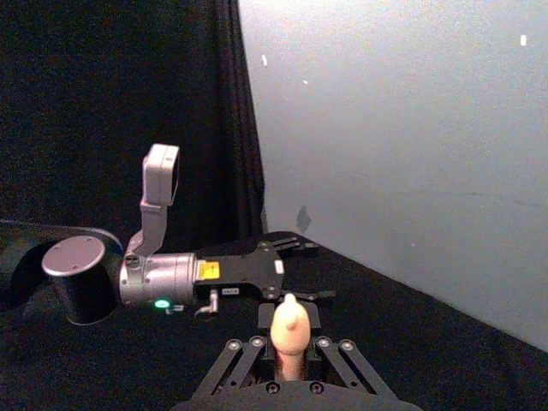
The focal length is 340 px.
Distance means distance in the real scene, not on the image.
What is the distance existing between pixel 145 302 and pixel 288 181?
0.58 metres

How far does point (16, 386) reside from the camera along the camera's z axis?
43.0 cm

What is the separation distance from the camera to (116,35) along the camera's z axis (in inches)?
31.74

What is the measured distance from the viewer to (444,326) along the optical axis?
464 millimetres

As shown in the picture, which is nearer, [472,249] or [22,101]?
[472,249]

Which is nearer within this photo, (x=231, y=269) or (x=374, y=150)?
(x=231, y=269)

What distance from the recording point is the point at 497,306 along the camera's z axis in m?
0.45

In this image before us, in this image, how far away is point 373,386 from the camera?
0.11 metres

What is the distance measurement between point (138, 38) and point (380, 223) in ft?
2.39

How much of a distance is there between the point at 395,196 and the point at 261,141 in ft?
1.63

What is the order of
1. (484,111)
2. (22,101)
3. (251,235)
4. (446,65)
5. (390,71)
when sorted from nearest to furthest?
(484,111), (446,65), (390,71), (22,101), (251,235)

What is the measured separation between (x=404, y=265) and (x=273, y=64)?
22.49 inches

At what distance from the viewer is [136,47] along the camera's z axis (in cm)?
83.3

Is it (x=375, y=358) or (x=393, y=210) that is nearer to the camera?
(x=375, y=358)

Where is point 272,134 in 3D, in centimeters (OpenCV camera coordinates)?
(0.2, -19.2, 91.2)

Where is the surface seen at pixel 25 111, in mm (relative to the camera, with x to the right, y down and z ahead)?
(-537, -205, 727)

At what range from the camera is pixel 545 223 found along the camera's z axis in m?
0.38

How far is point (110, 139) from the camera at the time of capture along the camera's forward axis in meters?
0.83

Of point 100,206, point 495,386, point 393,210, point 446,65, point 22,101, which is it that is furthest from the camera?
point 100,206

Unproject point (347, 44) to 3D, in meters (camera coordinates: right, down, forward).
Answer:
(0.136, -0.293, 0.606)

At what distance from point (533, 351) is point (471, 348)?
66 mm

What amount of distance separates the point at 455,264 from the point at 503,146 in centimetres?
18.3

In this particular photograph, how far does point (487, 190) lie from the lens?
0.43m
